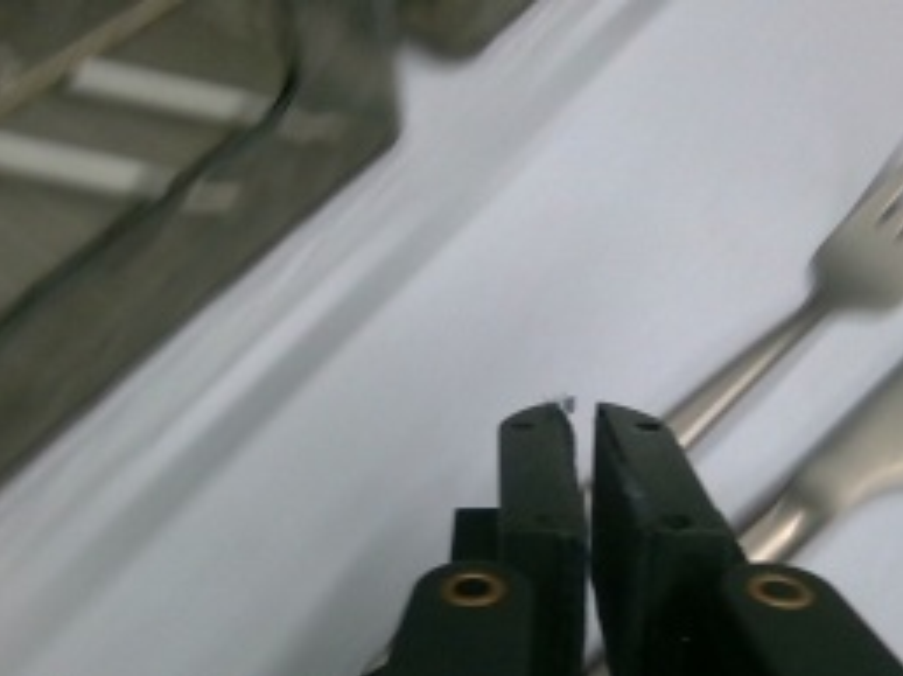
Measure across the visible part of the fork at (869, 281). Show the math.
True size ≈ 2.1 cm
Edge pixels: (826, 242), (894, 303)
Size in pixels = √((894 - 826)² + (303 - 242)²) = 91 px
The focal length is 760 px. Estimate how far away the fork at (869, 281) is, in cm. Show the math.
Distance = focal length × true size / size in pixels = 760 × 2.1 / 91 = 17.5 cm
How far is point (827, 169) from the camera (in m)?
0.19
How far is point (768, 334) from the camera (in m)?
0.17
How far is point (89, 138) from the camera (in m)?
0.20
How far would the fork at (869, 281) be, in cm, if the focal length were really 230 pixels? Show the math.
Distance = focal length × true size / size in pixels = 230 × 2.1 / 91 = 5.3 cm
